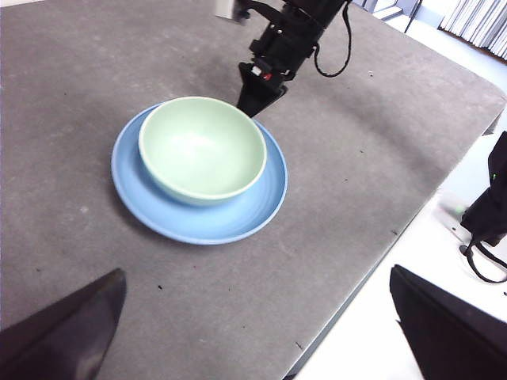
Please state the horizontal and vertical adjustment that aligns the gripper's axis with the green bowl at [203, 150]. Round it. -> 3 inches to the left, then 2 inches down
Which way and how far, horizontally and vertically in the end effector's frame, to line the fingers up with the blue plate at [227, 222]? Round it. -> 2 inches to the left, then 5 inches down
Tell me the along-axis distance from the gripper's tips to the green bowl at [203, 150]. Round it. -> 14 inches
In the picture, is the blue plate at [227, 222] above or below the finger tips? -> above
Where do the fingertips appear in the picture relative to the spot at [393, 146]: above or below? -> below
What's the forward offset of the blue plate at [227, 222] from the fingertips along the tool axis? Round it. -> 11 inches
